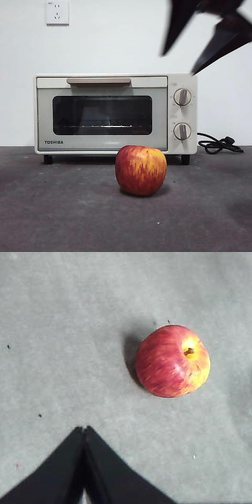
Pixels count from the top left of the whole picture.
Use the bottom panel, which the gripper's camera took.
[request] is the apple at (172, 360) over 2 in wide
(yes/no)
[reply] yes
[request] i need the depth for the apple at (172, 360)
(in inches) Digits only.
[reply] 13.9
